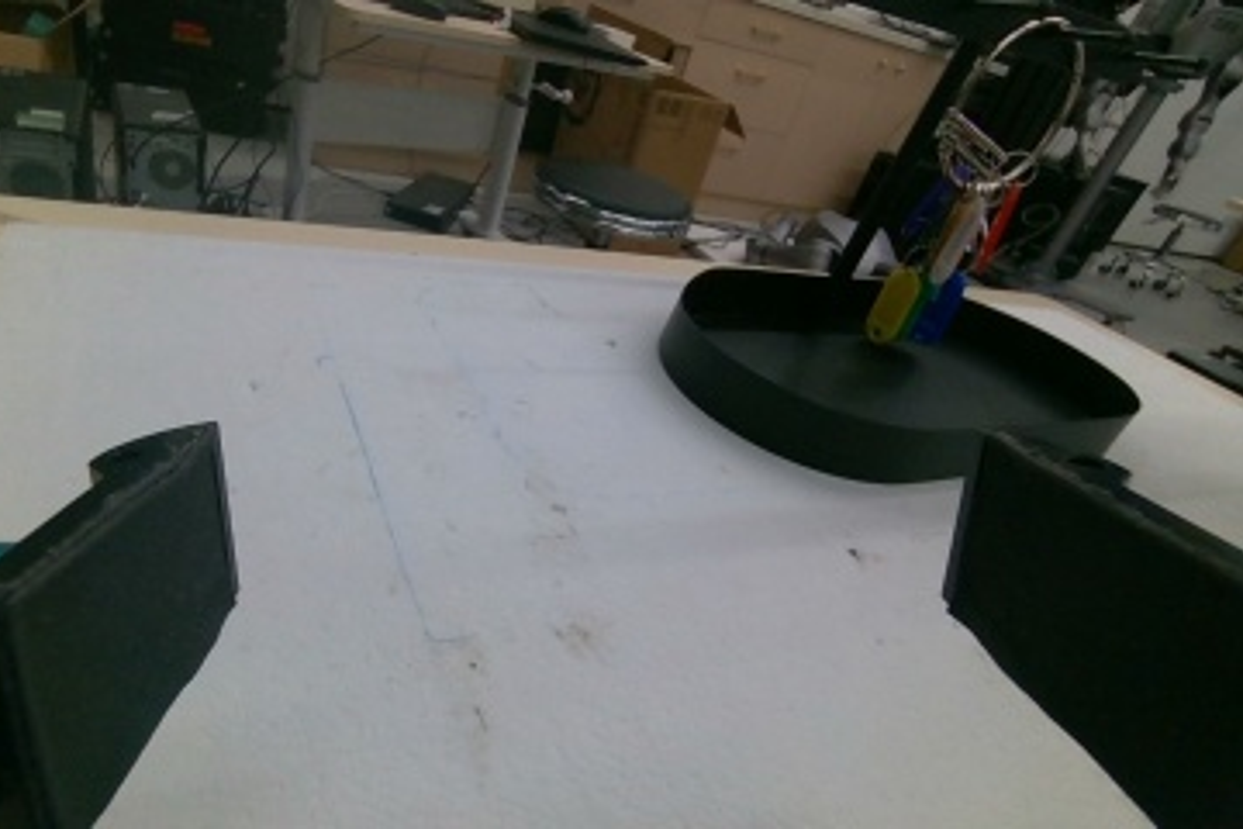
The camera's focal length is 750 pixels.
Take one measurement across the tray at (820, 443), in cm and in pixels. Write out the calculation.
Physical size ≈ 25.0 cm
Edge pixels: (659, 340), (1120, 429)
Size in pixels = √((1120 − 659)² + (429 − 340)²) = 470 px
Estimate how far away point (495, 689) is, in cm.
19.6
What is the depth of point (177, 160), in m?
1.536
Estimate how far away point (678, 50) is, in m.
2.541
